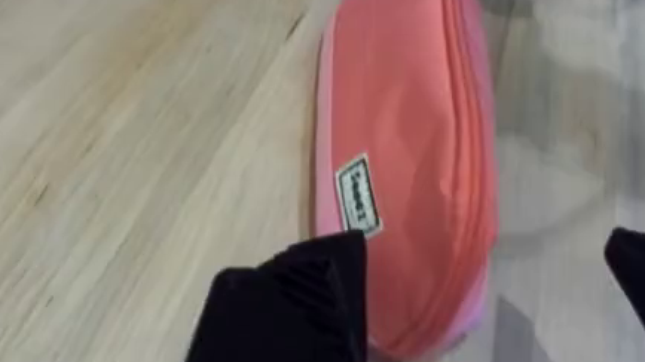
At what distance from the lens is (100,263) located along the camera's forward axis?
0.234m

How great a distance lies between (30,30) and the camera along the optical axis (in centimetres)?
29.3

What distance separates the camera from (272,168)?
28.0 centimetres

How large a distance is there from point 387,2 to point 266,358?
8.31 inches

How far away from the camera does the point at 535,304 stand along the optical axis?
272 millimetres

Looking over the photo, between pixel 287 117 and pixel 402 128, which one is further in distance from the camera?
pixel 287 117

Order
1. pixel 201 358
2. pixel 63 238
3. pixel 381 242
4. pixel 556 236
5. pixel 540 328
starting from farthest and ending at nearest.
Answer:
pixel 556 236
pixel 540 328
pixel 63 238
pixel 381 242
pixel 201 358

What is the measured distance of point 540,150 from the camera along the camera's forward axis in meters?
0.334

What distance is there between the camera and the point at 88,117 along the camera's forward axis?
27.2 cm

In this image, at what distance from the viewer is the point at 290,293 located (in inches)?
5.15

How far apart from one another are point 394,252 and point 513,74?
0.730 feet

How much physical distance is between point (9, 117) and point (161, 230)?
89 mm

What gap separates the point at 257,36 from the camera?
33.0 centimetres

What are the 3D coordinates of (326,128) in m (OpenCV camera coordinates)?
(0.002, -0.026, 0.272)

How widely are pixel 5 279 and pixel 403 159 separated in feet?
0.539

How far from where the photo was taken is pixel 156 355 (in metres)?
0.219

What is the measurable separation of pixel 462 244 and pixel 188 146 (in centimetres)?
15.3

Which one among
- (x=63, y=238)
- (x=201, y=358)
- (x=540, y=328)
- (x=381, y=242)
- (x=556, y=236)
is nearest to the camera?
(x=201, y=358)

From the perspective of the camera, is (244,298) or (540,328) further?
(540,328)

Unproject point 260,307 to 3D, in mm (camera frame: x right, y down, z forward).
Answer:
(-14, 29, 126)

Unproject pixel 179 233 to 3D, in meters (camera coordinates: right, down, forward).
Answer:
(-0.064, 0.024, 0.249)

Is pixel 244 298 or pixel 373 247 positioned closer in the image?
pixel 244 298

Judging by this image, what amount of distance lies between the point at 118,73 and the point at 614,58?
357mm
